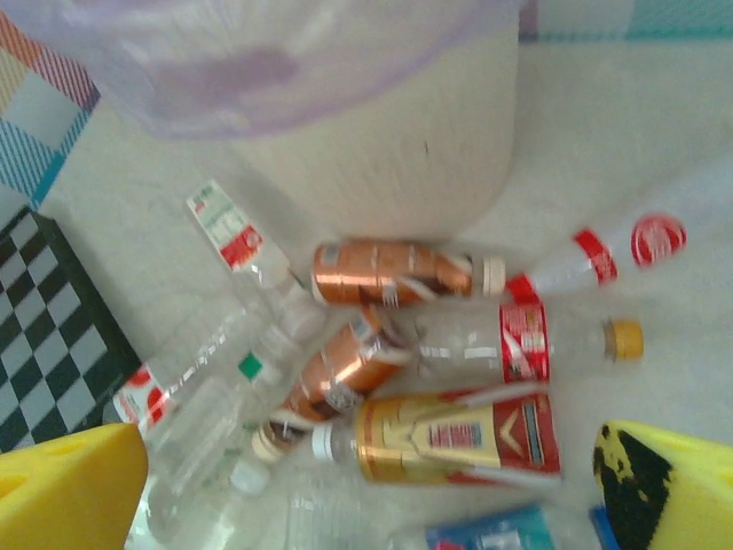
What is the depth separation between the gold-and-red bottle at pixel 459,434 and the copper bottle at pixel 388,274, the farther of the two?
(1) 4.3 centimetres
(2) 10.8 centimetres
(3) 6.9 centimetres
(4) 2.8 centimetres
3

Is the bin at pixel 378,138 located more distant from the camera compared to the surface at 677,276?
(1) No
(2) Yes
1

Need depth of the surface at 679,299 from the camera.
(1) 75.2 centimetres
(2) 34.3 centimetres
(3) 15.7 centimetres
2

